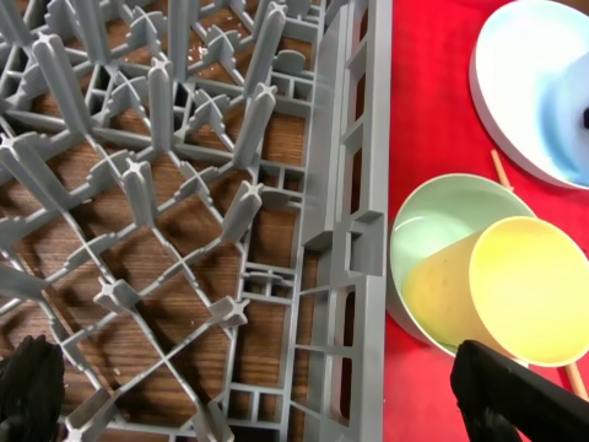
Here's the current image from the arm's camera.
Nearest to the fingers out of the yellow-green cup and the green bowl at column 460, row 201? The yellow-green cup
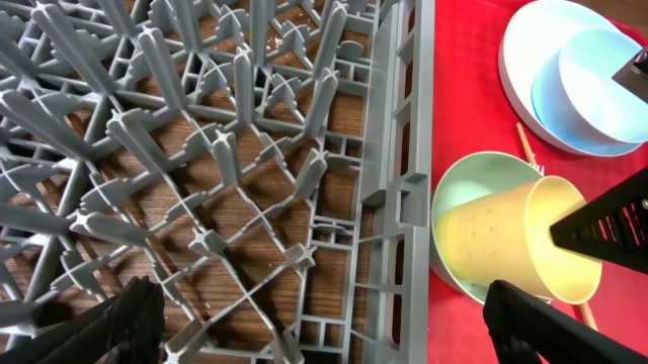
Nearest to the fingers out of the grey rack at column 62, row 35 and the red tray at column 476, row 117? The grey rack
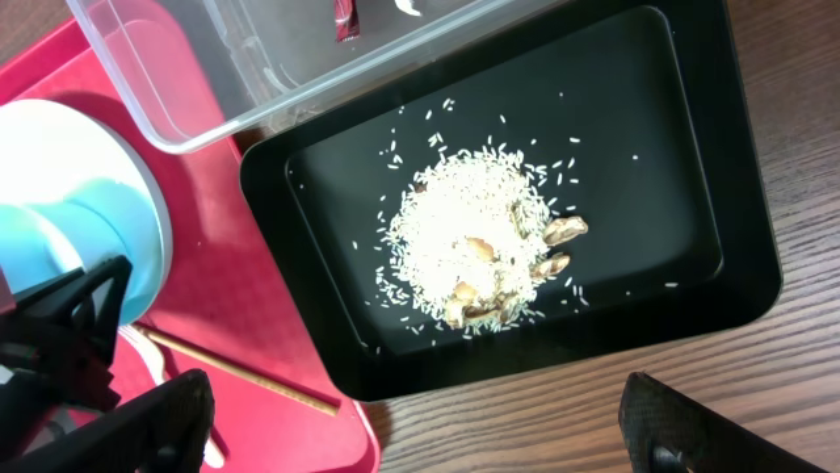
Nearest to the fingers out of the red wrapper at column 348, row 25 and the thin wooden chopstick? The red wrapper
